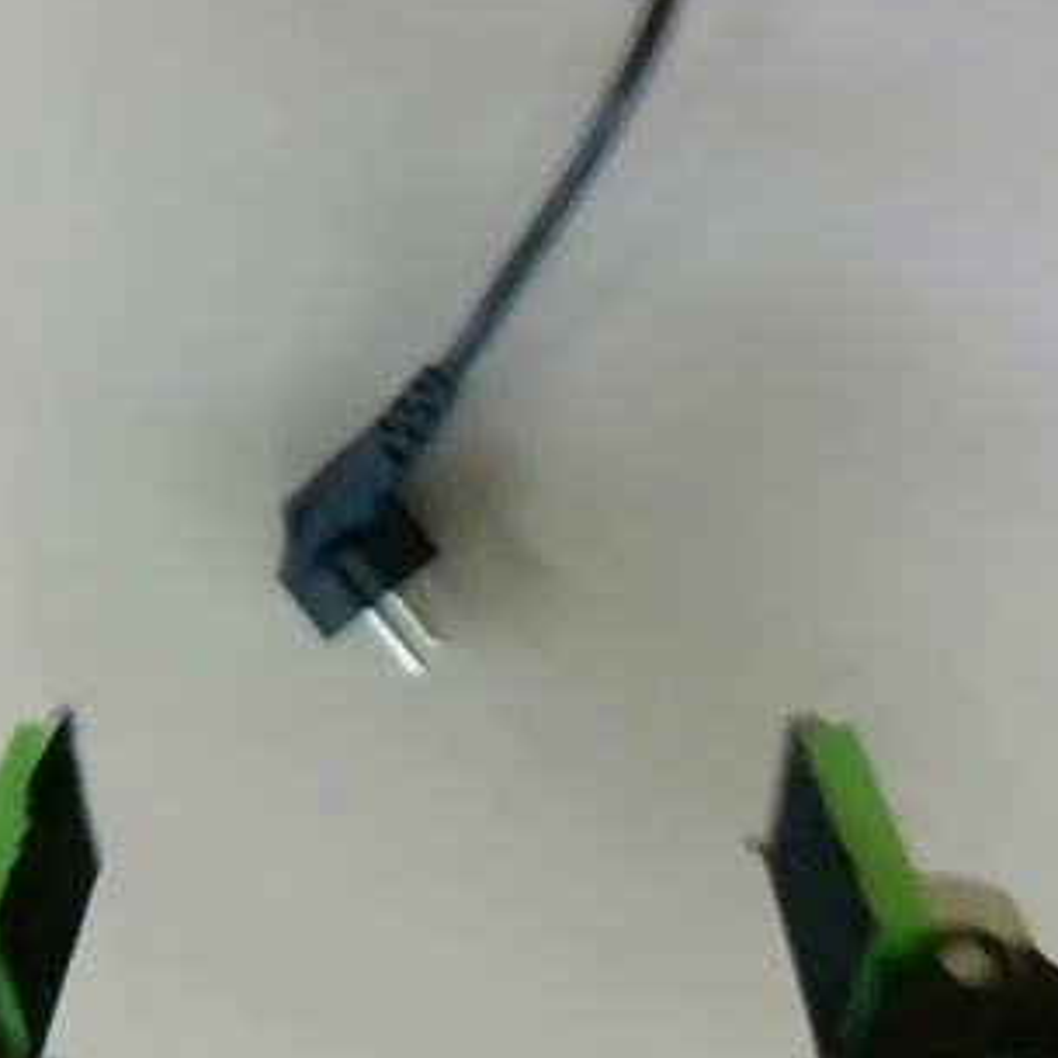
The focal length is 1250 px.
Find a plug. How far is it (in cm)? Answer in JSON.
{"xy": [355, 542], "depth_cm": 29.2}
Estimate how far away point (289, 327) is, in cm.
31.8
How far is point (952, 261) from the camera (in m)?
0.271
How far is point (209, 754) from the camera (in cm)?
34.2
